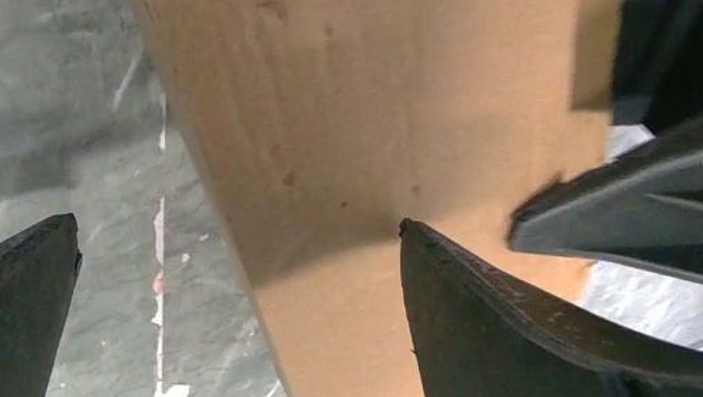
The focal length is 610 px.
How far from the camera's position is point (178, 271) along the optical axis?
0.194 meters

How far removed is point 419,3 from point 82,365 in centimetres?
15.5

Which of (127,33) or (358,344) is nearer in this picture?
(127,33)

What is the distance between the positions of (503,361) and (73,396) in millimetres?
162

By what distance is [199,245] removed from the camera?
0.634ft

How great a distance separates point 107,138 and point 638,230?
14.6cm

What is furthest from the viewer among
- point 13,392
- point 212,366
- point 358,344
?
point 212,366

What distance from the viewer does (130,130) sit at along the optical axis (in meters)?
0.159

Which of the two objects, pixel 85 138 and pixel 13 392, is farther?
pixel 85 138

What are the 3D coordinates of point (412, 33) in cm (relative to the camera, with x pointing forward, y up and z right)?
(12.5, 3.4, 1.2)

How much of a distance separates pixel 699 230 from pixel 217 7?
14.8cm

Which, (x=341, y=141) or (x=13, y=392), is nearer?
(x=13, y=392)

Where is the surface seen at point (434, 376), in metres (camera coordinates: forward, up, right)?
(0.124, -0.034, 0.016)

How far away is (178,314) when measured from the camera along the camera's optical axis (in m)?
0.204

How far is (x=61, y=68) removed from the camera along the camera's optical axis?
14.0 cm

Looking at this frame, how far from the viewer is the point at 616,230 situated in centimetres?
17.6

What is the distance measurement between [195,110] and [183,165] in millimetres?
68

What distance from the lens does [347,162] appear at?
136 mm

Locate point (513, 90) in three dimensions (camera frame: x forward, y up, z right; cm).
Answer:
(14.9, 2.6, 3.8)

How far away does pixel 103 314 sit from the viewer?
186 mm

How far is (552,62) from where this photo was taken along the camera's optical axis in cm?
15.1

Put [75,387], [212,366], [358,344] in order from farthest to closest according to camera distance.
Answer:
[212,366] → [75,387] → [358,344]
